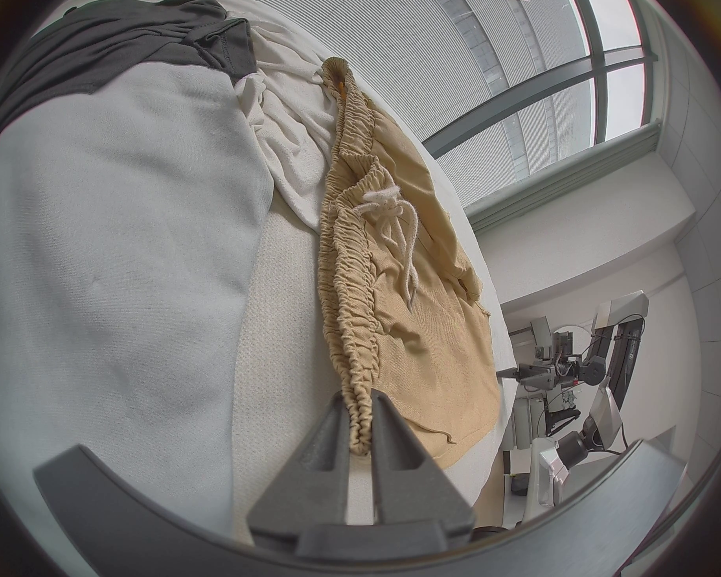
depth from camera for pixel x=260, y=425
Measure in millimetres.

67 mm

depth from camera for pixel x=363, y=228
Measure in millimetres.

127 mm

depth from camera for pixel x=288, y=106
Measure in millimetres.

107 mm

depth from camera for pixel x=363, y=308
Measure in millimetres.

102 mm

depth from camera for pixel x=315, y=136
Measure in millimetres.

129 mm

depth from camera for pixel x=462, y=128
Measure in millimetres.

1043 mm

